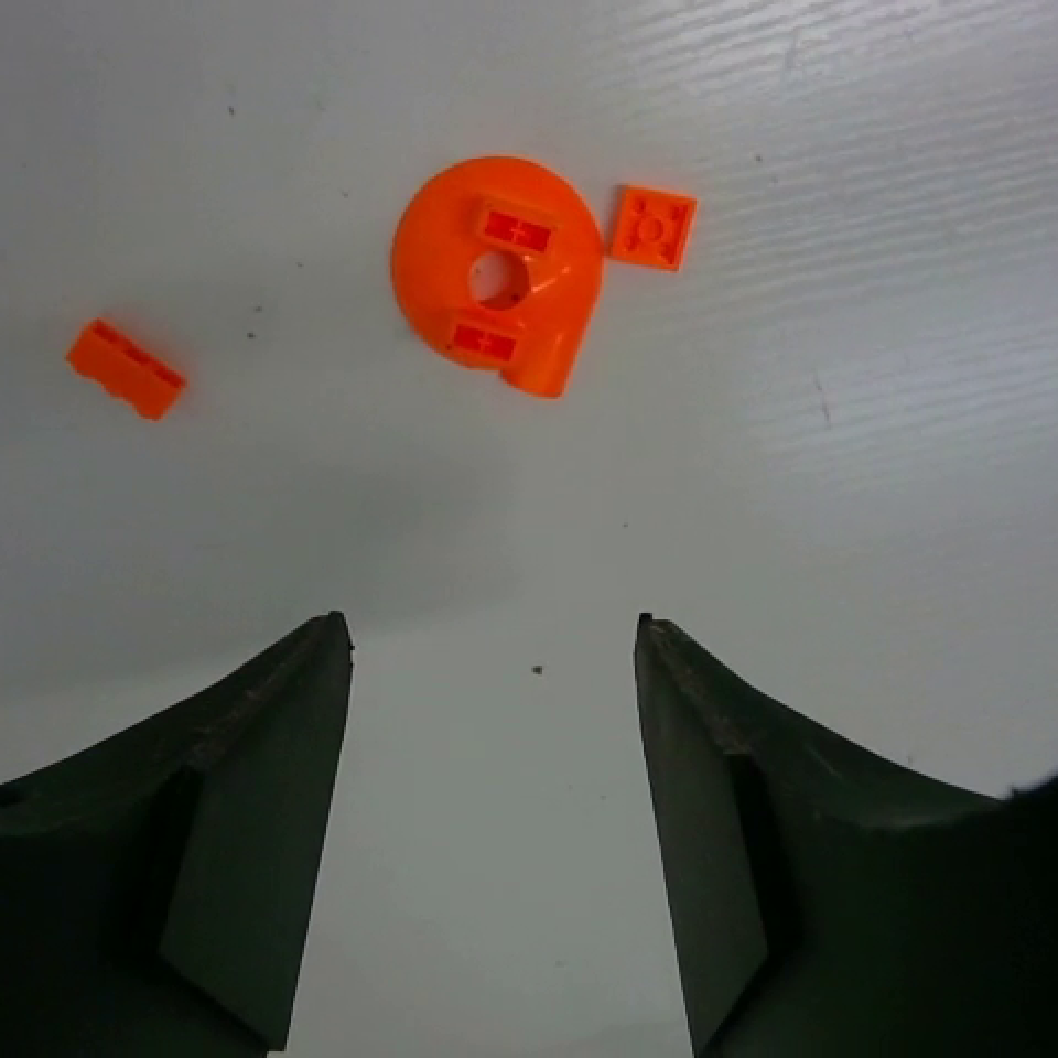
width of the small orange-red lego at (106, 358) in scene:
1.3 centimeters
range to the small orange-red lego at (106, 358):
19.3 centimeters
